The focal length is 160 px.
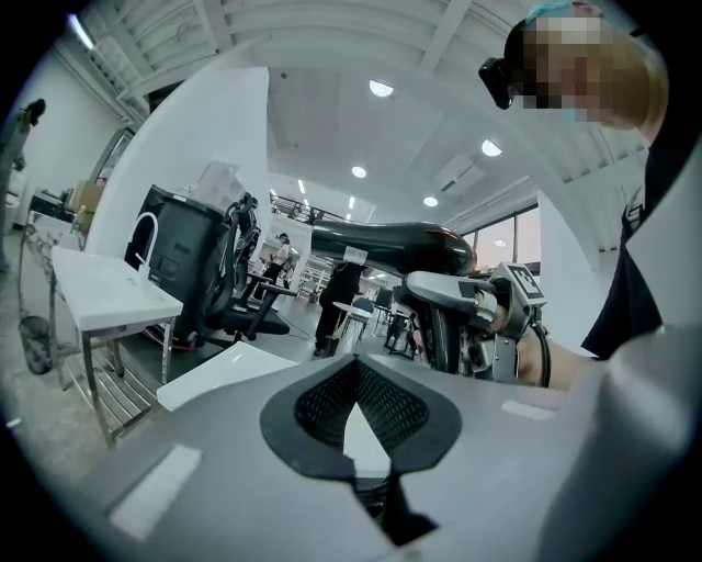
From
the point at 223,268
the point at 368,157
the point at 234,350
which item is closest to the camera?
the point at 234,350

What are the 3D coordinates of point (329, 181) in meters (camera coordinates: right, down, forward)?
(-0.918, -3.601, 5.746)

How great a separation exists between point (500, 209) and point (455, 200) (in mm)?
1546

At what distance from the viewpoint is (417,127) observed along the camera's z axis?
10.381ft

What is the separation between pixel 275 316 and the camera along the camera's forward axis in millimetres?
1140

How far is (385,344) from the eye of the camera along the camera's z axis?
3.001 meters

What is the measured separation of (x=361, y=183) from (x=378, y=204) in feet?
3.659

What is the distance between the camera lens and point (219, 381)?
1.078 ft

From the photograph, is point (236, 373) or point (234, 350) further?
point (234, 350)

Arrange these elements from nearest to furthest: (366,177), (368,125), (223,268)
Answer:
(223,268) < (368,125) < (366,177)

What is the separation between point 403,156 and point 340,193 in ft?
8.879

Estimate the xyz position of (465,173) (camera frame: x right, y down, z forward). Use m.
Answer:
(3.191, -2.936, 3.758)

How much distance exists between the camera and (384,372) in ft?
0.271

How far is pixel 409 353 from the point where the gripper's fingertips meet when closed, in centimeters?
327.5

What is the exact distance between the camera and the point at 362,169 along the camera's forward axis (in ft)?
16.337

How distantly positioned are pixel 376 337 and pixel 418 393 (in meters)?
3.749

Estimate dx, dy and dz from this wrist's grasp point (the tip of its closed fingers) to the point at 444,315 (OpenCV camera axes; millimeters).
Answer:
(92, -10, 57)

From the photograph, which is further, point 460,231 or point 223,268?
point 460,231

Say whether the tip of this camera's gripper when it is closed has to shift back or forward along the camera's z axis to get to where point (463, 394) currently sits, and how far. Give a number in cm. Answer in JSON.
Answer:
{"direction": "back", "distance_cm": 5.4}

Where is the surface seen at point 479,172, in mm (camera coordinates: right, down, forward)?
(3481, -2871, 3476)

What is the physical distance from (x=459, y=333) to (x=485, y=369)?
4.9 centimetres

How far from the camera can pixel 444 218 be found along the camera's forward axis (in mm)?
5776

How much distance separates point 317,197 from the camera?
6.116 m

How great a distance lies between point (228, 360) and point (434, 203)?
6.539 meters

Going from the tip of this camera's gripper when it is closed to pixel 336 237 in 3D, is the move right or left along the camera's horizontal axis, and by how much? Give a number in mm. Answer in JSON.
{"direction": "left", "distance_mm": 29}

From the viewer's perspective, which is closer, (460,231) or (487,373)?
(487,373)

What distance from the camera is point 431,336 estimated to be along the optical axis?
17.7 centimetres
